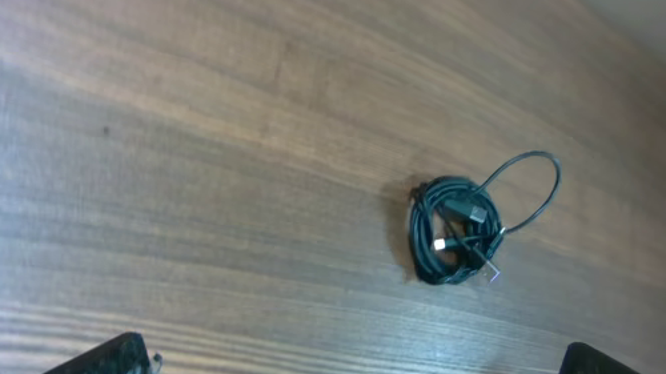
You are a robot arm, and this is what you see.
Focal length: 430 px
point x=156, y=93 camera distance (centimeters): 28.5
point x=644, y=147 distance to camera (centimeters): 58.9
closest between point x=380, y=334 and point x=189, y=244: point x=189, y=244
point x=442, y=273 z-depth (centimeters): 33.2
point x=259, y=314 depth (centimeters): 27.7
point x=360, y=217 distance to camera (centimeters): 33.2
